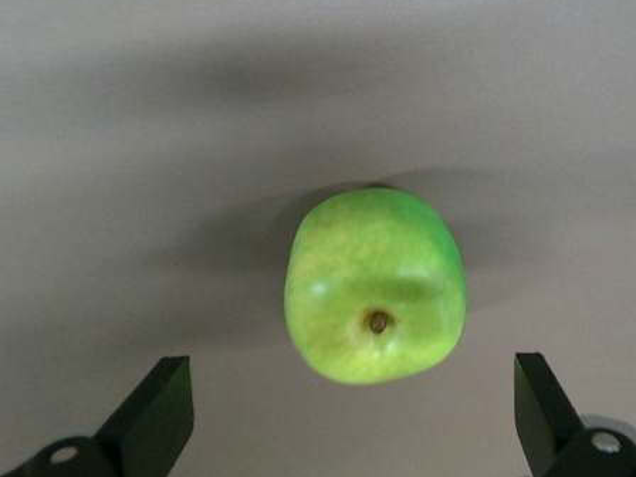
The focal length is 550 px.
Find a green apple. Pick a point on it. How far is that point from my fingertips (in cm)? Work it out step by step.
Where the fingertips would meet: at (353, 365), depth ≈ 16.4 cm
Green apple: at (375, 280), depth ≈ 21.6 cm
Ahead = object depth - fingertip depth = 21.6 - 16.4 = 5.2 cm
Right of the fingertips ≈ 0.5 cm
Down from the fingertips ≈ -1.5 cm
Total distance = √(ahead² + right² + down²) = √(5.2² + 0.5² + (-1.5)²) = 5.4 cm
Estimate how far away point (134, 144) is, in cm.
25.3
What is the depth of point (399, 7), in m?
0.238
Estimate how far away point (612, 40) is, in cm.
24.7
